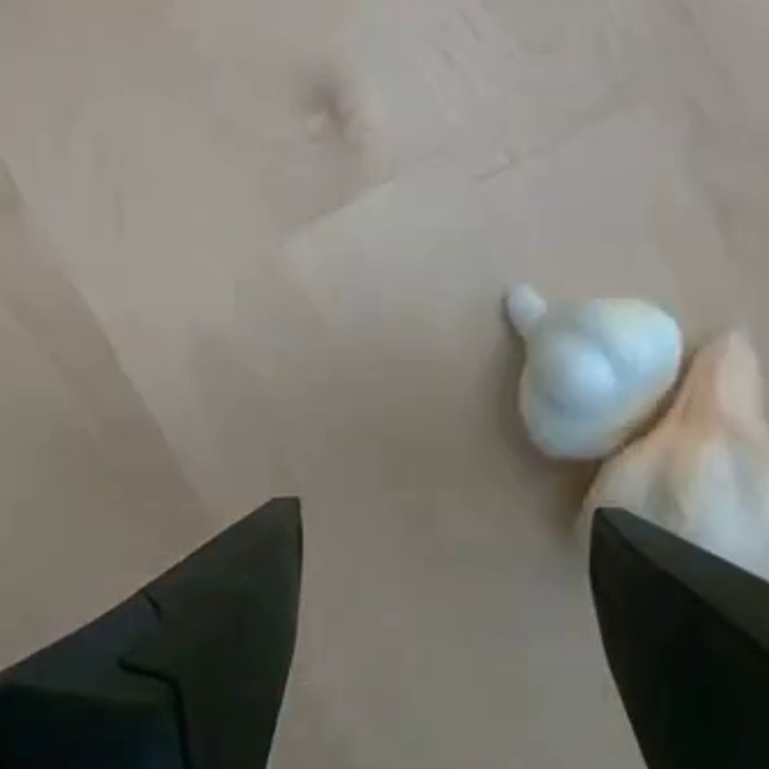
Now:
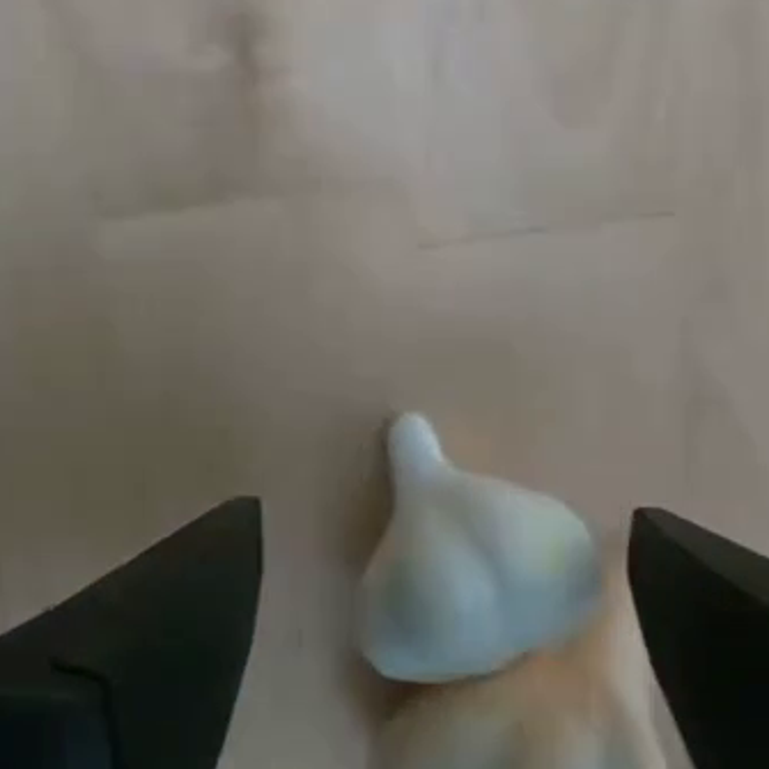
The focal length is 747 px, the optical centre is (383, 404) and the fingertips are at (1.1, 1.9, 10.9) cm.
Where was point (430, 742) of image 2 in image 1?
[608, 486]
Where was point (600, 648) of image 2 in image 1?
[710, 377]
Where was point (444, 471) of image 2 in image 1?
[548, 314]
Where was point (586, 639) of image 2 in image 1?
[695, 383]
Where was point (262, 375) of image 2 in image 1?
[411, 295]
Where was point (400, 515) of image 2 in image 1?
[531, 347]
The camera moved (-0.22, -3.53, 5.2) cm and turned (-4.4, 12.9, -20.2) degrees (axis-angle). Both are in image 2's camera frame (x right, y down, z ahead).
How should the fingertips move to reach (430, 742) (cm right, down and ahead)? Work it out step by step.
In image 1: (608, 486)
Lens distortion: small
With the camera's turn undone = (608, 486) rotated by (4.4, -12.9, 20.2) degrees = (406, 468)
Disparity in y = 468 - 742 = -274 px
Pixels from centre = 468 - 404 = 64 px
Depth = (focal length × move down - pixels from centre × move ahead) / disparity = (747 × (-3.53) - 64 × 5.2) / (-274) = (-2636.91 - 332.8) / (-274) = -2969.71 / (-274) = 10.8 cm
Right of the camera = (x - centre x) × depth / focal length = (430 - 383) × 10.8 / 747 = 0.7 cm
Down from the camera = (y - centre y) × depth / focal length = (742 - 404) × 10.8 / 747 = 4.9 cm
From the fingertips = (right, down, depth) - fingertips = (0.7, 4.9, 10.8) - (1.1, 1.9, 10.9) = (-0.4, 3.0, -0.1) cm
Between the fingers? no
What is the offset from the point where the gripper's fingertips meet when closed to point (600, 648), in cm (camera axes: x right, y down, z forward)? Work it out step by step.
In image 1: (710, 377)
Lens distortion: small
With the camera's turn undone = (710, 377) rotated by (4.4, -12.9, 20.2) degrees = (528, 403)
Disparity in y = 403 - 648 = -245 px
Pixels from centre = 403 - 404 = -1 px
Depth = (focal length × move down - pixels from centre × move ahead) / disparity = (747 × (-3.53) - (-1) × 5.2) / (-245) = (-2636.91 - (-5.2)) / (-245) = -2631.71 / (-245) = 10.7 cm
Right of the camera = (x - centre x) × depth / focal length = (600 - 383) × 10.7 / 747 = 3.1 cm
Down from the camera = (y - centre y) × depth / focal length = (648 - 404) × 10.7 / 747 = 3.5 cm
From the fingertips = (right, down, depth) - fingertips = (3.1, 3.5, 10.7) - (1.1, 1.9, 10.9) = (2.0, 1.6, -0.2) cm
Between the fingers? maybe
